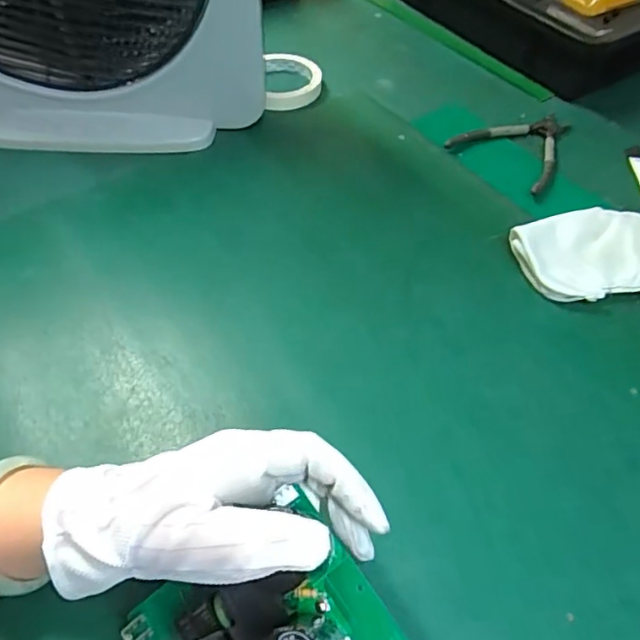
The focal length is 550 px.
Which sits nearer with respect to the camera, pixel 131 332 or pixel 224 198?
pixel 131 332

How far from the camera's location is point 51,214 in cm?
49.9

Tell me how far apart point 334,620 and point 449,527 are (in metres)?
0.102

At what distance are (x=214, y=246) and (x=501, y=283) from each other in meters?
0.248

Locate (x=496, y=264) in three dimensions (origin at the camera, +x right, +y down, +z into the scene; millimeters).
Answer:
(152, -48, 472)

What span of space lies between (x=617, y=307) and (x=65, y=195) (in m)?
0.499

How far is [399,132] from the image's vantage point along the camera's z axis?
0.587m

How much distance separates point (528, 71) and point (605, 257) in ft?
1.057

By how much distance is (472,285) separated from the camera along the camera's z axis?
46.1cm

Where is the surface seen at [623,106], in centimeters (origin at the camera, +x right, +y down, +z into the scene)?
(35.5, -24.9, 63.8)

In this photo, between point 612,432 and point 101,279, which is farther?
point 101,279

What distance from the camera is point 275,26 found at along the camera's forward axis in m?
0.725

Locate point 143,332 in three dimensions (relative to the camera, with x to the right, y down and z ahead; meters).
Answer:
(-0.139, 0.010, 0.427)

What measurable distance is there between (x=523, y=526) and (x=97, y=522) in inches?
9.68

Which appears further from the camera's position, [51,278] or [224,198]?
[224,198]

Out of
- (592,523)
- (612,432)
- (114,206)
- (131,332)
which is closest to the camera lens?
(592,523)

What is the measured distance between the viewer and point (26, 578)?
11.11 inches

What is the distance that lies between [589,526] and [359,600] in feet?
0.529

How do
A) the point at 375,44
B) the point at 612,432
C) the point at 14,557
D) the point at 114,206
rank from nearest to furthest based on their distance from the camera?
the point at 14,557, the point at 612,432, the point at 114,206, the point at 375,44

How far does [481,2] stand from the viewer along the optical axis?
674 mm

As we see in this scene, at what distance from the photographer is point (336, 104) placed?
0.610 m

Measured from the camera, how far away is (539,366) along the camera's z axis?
1.355ft

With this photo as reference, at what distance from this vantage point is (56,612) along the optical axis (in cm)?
29.5
